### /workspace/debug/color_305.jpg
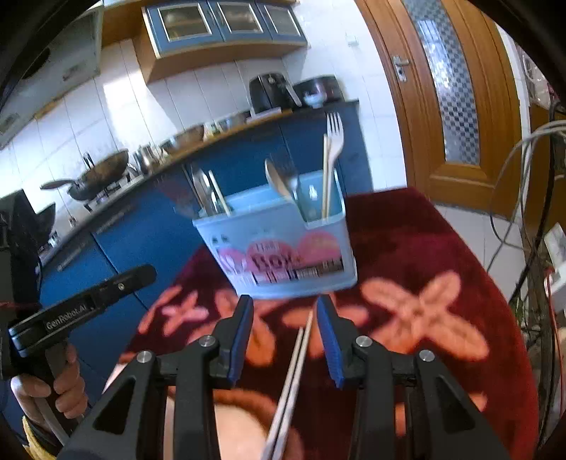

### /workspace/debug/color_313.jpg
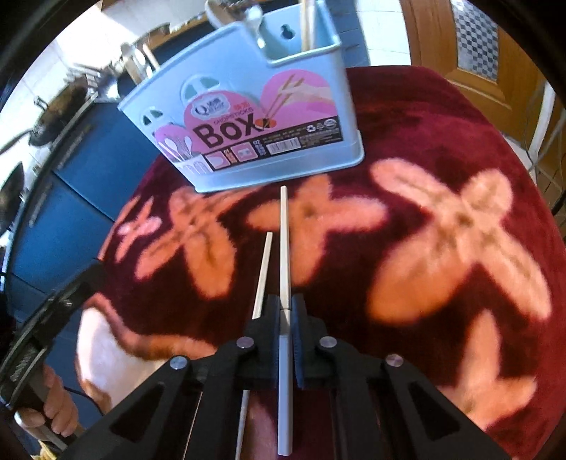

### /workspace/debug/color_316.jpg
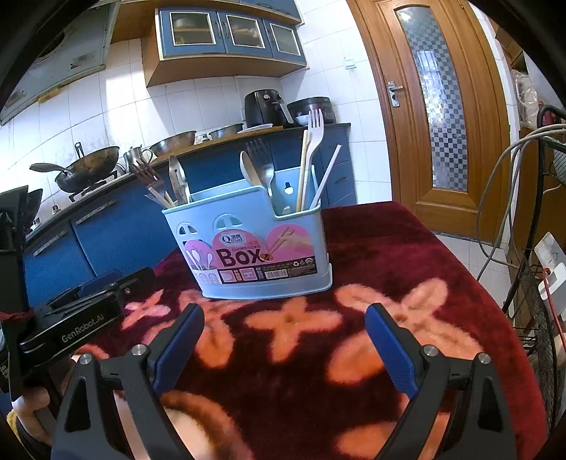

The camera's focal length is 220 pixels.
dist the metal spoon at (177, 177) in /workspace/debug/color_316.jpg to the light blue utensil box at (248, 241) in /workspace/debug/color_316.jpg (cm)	15.4
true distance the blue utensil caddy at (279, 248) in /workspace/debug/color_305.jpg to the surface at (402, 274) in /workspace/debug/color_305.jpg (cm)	16.8
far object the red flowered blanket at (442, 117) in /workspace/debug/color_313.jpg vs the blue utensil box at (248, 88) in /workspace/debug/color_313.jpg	red flowered blanket
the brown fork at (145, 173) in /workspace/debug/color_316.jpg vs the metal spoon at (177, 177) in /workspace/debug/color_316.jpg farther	metal spoon
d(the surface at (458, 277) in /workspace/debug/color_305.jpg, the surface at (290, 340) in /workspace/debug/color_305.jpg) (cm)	23.1
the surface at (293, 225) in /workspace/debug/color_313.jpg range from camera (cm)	15.5
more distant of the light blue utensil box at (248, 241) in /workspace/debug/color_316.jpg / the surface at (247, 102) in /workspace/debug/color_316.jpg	surface at (247, 102) in /workspace/debug/color_316.jpg
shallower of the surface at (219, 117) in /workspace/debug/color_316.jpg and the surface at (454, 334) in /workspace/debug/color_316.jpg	surface at (454, 334) in /workspace/debug/color_316.jpg
